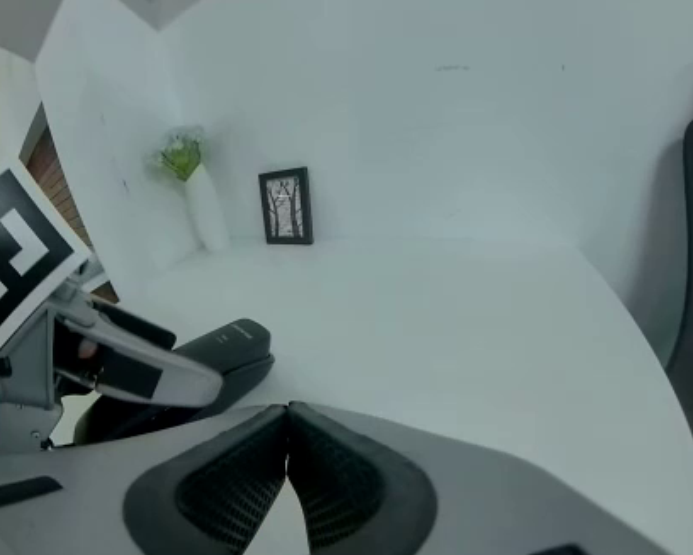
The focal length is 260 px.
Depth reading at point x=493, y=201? 394 mm.
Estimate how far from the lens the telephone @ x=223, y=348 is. Roughly 189 mm from the viewpoint.
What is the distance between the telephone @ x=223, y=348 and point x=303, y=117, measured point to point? They're about 410 mm apart.
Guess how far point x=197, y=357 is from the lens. Approximately 172 mm.
